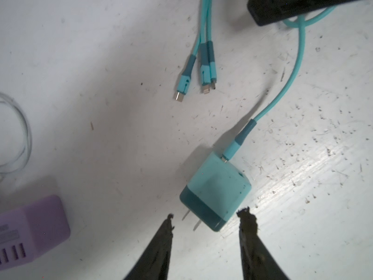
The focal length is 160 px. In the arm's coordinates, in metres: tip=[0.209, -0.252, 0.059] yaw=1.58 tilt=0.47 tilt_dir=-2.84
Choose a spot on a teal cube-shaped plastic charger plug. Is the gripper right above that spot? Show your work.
Teal cube-shaped plastic charger plug: pixel (215, 191)
Spot straight below the gripper: (207, 207)
Gap right in the picture: about 0.005 m
Gap up in the picture: about 0.011 m
Picture right, in the arm's axes = (cos(yaw), sin(yaw)) = (cos(1.58), sin(1.58)) = (-0.009, 1.000)
Picture up, in the arm's axes = (-sin(yaw), cos(yaw)) = (-1.000, -0.009)
Move = gap right * picture right + gap up * picture up = 0.005 * (-0.009, 1.000) + 0.011 * (-1.000, -0.009) = (-0.011, 0.005) m
Goal = tip + move = (0.209, -0.252) + (-0.011, 0.005) = (0.198, -0.247) m
Length of the move = sqrt((-0.011)^2 + 0.005^2) = 0.012 m
Lined up (within 0.02 m)? 0.012 < 0.02, so yes
